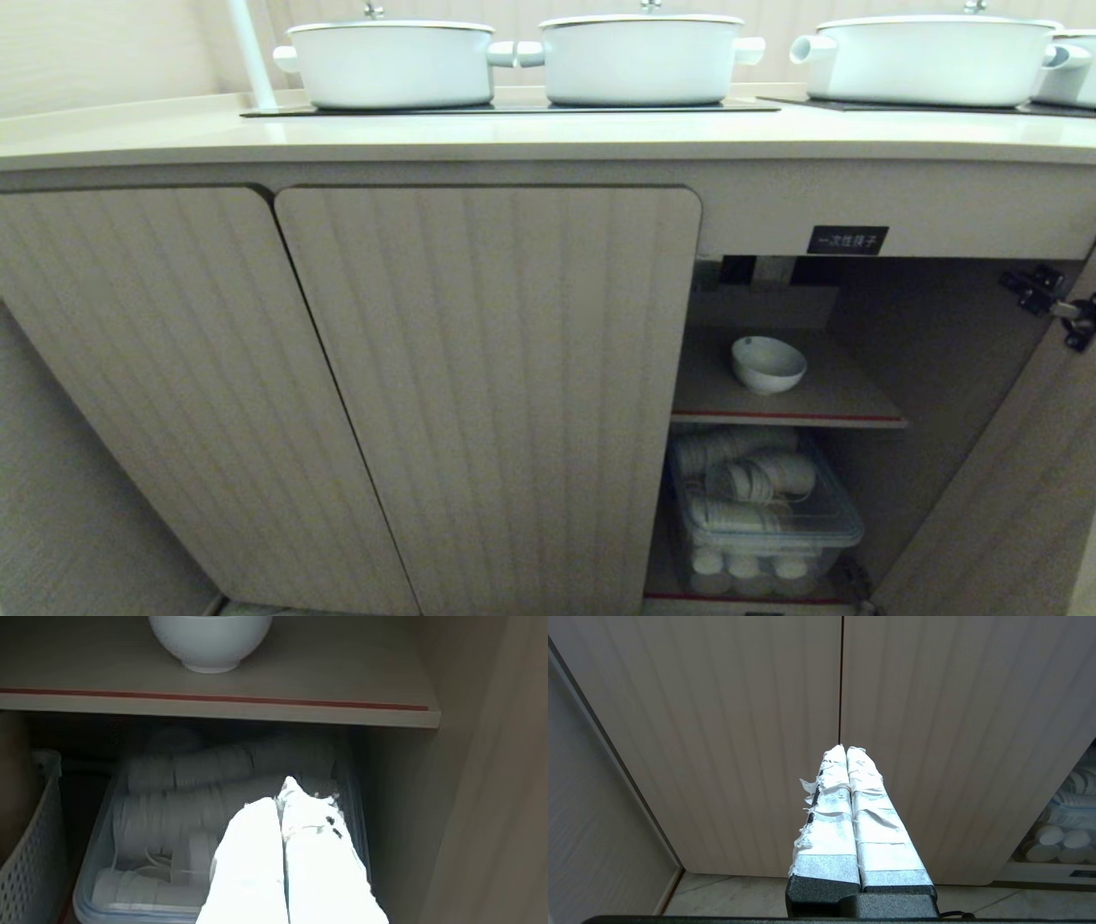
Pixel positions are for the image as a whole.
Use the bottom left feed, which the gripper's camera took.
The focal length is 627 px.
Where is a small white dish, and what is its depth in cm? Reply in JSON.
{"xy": [209, 619], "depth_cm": 51.6}
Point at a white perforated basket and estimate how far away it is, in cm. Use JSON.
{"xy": [19, 884], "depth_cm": 75.8}
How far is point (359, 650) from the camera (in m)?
0.613
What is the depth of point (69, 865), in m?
0.957
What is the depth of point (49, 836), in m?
0.841
